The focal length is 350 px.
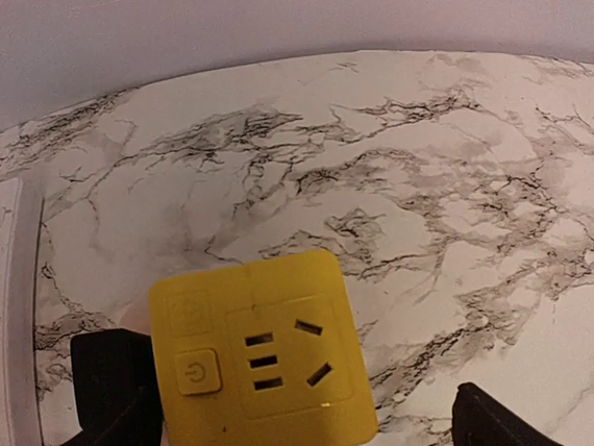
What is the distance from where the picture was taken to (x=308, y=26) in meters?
0.248

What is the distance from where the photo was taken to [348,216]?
20.5 cm

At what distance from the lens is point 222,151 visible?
0.226 m

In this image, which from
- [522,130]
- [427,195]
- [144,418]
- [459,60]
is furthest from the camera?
[459,60]

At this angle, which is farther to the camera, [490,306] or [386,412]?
[490,306]

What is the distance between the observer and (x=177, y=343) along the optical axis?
0.092 m

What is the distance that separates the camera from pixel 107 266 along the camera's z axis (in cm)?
19.5

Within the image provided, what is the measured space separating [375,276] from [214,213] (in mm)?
101

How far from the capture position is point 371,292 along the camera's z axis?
0.613 ft

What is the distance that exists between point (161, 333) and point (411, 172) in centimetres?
17.9

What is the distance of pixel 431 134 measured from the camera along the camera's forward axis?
0.229 metres

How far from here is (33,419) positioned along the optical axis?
0.149 metres

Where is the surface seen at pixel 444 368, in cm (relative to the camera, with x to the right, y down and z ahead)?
(8.0, 7.9, 16.8)

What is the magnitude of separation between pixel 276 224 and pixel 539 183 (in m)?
0.190

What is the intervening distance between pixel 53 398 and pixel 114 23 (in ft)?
0.843

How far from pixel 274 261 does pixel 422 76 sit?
0.225m

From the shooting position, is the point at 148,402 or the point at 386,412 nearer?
the point at 148,402

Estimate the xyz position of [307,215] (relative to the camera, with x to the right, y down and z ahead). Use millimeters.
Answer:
(6, -5, 206)

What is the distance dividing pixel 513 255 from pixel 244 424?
7.41 inches

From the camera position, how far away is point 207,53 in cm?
25.3

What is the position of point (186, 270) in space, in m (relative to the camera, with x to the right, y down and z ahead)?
(-0.063, 0.027, 0.194)

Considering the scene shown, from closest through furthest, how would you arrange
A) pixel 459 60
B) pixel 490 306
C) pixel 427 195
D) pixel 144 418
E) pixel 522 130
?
pixel 144 418 → pixel 490 306 → pixel 427 195 → pixel 522 130 → pixel 459 60

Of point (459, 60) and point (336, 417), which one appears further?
point (459, 60)
